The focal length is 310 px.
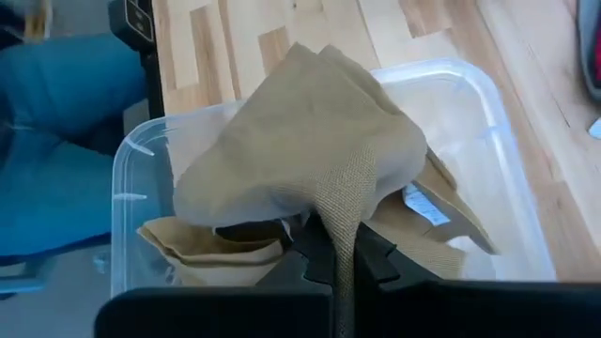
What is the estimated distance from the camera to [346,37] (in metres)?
0.36

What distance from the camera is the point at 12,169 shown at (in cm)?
65.4

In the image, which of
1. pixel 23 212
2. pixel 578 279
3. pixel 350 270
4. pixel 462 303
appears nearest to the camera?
pixel 462 303

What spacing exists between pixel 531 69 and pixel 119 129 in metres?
0.96

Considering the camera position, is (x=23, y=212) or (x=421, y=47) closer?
(x=421, y=47)

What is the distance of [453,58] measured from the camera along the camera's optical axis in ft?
1.09

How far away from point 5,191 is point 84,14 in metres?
1.42

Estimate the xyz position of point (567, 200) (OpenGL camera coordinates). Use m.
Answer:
(0.247, -0.027, -0.282)

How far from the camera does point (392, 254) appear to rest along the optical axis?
0.07 metres

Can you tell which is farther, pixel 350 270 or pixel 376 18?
pixel 376 18

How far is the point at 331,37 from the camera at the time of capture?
0.37 m

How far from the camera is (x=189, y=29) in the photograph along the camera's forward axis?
0.41 metres

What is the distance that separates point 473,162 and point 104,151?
2.965 feet

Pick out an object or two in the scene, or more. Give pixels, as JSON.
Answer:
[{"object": "tan-brown towel", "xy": [300, 141]}, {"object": "clear bin", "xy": [488, 104]}]

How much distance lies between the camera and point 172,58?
0.41 metres

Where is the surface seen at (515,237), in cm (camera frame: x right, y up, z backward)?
(20.0, -6.2, -28.5)

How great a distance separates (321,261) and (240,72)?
0.36 metres

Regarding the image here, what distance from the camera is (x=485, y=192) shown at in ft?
0.98
